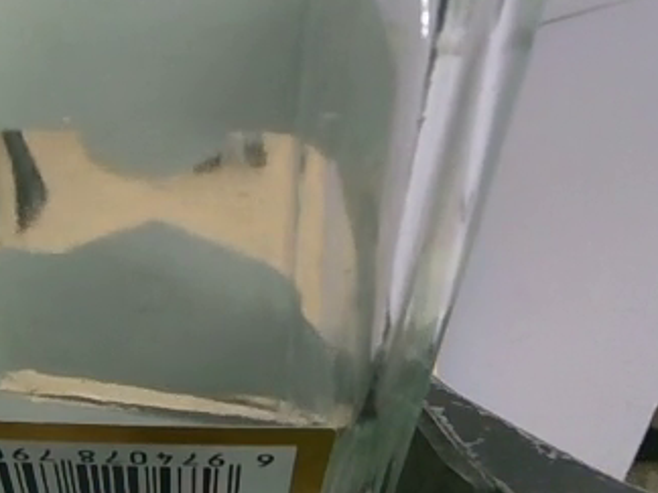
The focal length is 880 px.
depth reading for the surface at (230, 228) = 7.4cm
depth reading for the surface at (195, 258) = 7.5cm
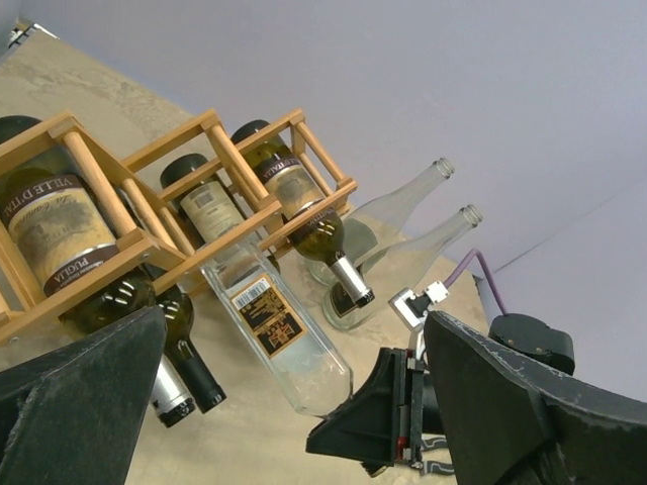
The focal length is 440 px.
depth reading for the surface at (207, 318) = 59.5cm
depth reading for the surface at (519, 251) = 116.6cm
